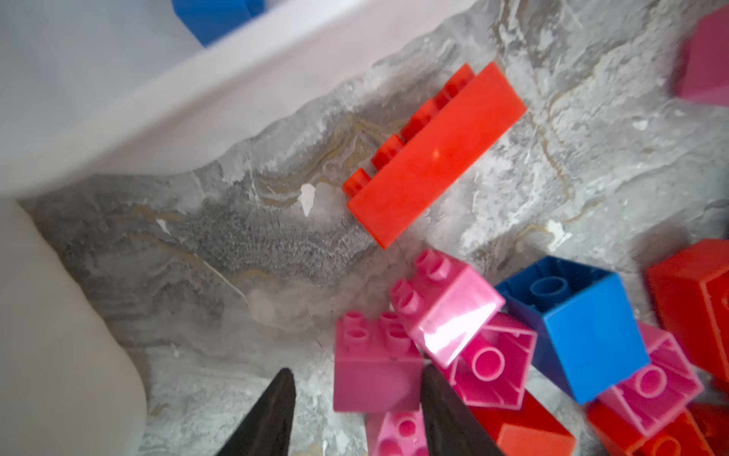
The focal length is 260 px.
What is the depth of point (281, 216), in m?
0.11
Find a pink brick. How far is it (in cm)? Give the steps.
Location: (375, 371)
Endpoints: (334, 361), (424, 363)
Size in pixels = √((424 - 334)² + (363 - 361)²) = 90 px
True size ≈ 3.2 cm
Depth = focal length · true size / size in pixels = 260 · 3.2 / 90 = 9.2 cm
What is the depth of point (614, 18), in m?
0.11
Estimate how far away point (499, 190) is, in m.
0.12
